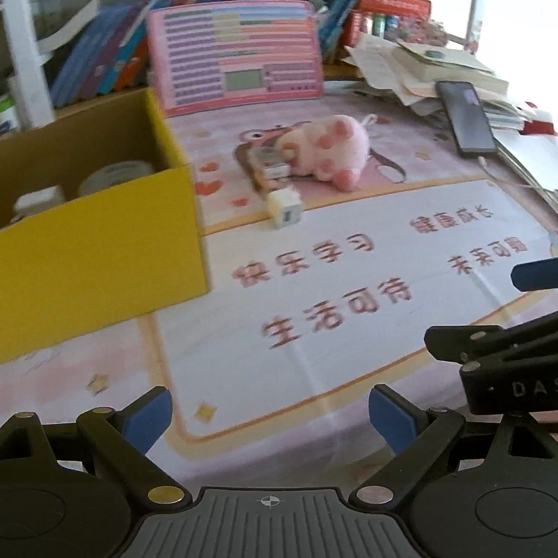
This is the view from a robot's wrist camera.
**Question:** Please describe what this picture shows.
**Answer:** A black gripper with blue pads is positioned over a desk covered by a pastel mat with Chinese writing, on which there are an open yellow box, a pink plush toy, small white cube-like items, a phone, papers and a pink printed board, with books behind.

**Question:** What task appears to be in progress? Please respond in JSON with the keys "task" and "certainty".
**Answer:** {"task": "picking up small items from the desk and placing them in the yellow box", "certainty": "low"}

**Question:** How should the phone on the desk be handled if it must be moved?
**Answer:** Grip it gently by its side edges, avoiding pressure on the screen and taking care not to pull on the cable beside it.

